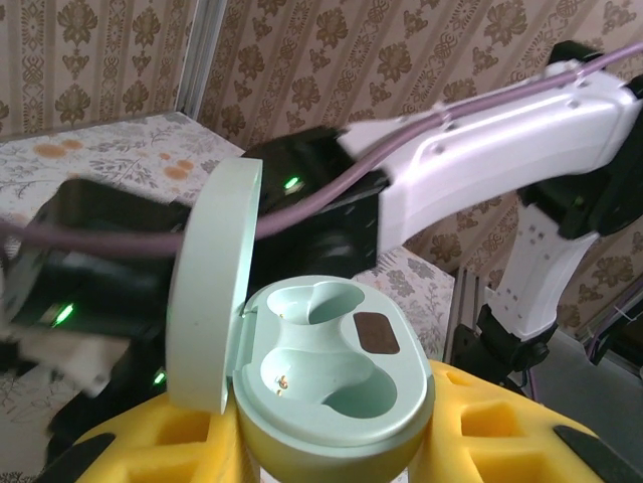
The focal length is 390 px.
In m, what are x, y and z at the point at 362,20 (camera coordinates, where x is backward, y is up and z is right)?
(-0.729, 0.415, 0.070)

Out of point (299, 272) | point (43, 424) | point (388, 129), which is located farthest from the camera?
point (43, 424)

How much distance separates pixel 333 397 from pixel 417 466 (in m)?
0.02

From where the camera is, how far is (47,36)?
1.885ft

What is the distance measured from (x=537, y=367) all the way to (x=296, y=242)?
0.65m

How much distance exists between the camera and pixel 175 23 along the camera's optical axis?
0.78 m

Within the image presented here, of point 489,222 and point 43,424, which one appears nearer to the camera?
point 43,424

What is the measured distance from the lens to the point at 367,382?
7.7 centimetres

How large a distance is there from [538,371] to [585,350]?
19.7 centimetres

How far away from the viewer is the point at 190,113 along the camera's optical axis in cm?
92.7

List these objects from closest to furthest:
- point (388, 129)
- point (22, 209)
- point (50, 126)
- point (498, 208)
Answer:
point (388, 129) → point (22, 209) → point (50, 126) → point (498, 208)

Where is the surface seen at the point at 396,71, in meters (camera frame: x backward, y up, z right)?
(-0.742, 0.323, 0.136)

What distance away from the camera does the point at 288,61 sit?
81.0 cm

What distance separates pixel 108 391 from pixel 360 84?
706 mm

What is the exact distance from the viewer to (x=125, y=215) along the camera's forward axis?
16.6 cm

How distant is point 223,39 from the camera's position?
84.5 centimetres

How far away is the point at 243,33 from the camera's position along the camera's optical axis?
2.700ft

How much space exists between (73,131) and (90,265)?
619 mm

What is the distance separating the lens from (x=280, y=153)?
0.21 metres

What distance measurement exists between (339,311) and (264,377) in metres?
0.04

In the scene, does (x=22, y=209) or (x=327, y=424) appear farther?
(x=22, y=209)

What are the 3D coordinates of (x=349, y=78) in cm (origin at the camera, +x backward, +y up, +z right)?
(-77.9, 32.5, 4.8)

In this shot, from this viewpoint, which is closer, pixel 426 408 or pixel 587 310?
pixel 426 408
